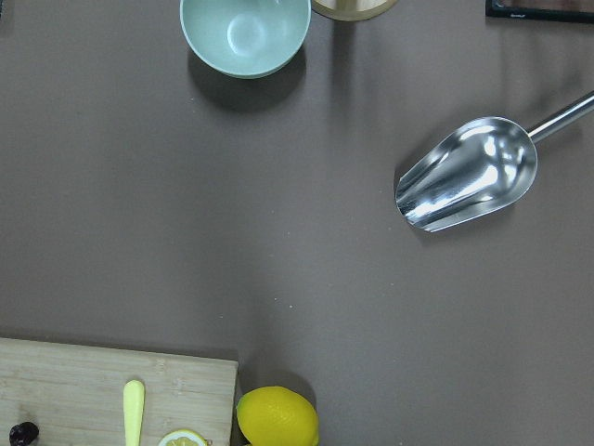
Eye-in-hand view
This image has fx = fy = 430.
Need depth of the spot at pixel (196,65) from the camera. 49.4 centimetres.
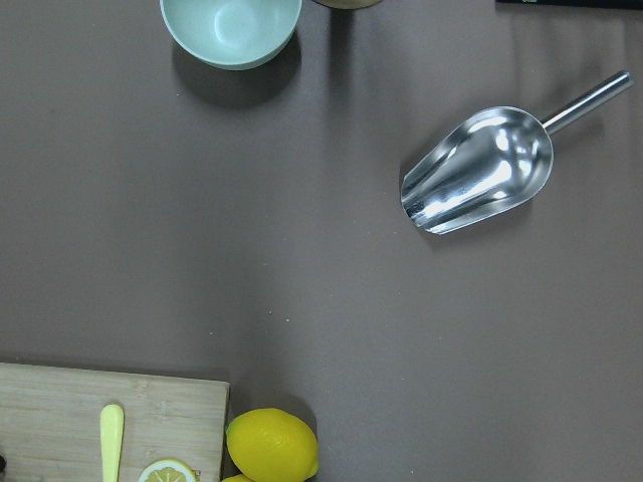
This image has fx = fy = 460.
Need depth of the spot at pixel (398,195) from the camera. 48.4 centimetres.
